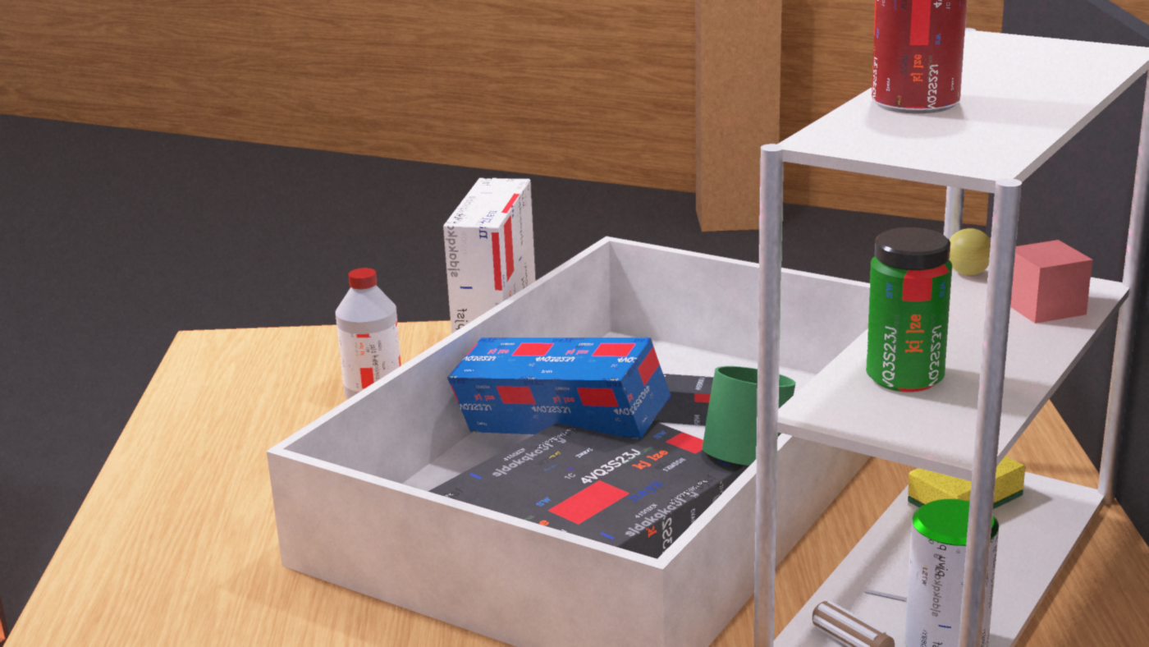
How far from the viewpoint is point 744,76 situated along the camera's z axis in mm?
4367

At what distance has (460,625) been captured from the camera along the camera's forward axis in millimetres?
1288

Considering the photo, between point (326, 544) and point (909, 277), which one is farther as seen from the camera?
point (326, 544)

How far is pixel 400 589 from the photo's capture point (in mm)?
1312

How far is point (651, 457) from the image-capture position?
4.655ft

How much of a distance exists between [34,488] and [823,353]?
2.17 m

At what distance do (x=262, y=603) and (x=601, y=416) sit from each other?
1.188 feet

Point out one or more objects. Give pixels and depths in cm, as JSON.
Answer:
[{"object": "hex key", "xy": [885, 594], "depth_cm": 129.1}, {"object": "bottle", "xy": [366, 333], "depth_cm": 165.1}]

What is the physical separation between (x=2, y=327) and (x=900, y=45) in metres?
3.50

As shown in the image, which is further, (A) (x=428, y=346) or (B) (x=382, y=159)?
(B) (x=382, y=159)

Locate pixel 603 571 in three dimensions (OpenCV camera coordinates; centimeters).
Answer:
(2.3, 19.3, 117.7)

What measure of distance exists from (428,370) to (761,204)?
545mm

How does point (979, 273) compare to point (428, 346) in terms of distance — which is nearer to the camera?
point (979, 273)

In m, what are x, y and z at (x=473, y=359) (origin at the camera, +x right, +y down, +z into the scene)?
(-0.104, 0.037, 1.542)

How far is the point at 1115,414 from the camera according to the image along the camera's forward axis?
1.40 m

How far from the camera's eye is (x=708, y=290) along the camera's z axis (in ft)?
5.72

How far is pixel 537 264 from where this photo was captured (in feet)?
14.33

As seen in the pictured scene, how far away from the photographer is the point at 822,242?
4447mm
